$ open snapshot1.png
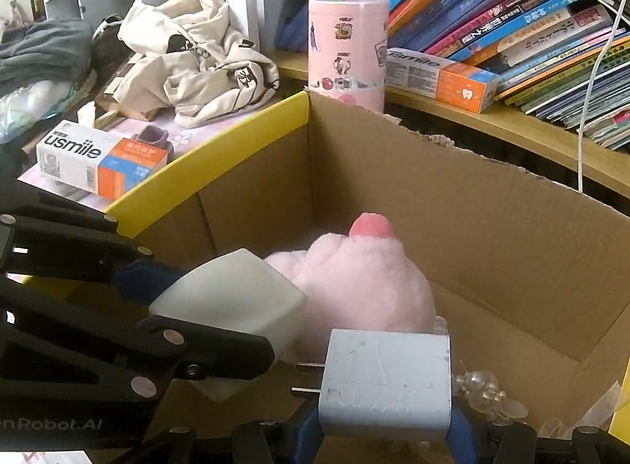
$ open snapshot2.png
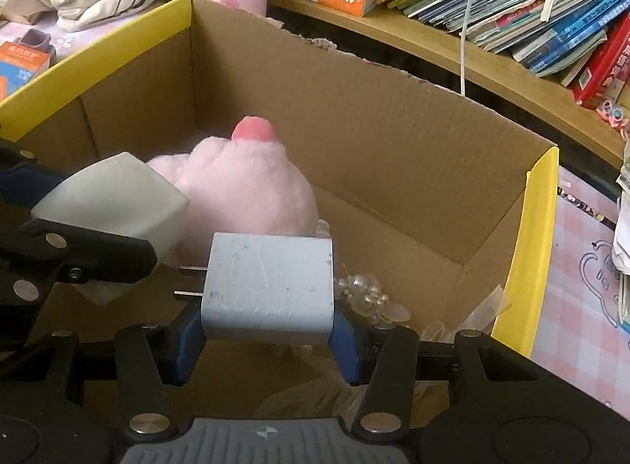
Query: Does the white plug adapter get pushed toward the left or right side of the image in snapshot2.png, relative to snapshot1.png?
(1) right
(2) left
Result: (2)
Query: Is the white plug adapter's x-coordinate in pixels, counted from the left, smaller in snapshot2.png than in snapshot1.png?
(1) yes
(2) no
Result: (1)
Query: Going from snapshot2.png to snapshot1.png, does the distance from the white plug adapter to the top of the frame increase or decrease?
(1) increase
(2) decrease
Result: (1)
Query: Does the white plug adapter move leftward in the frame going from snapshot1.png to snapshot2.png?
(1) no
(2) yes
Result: (2)
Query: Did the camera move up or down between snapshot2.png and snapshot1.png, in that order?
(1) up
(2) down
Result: (1)
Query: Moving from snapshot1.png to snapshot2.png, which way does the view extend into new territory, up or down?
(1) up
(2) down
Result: (2)
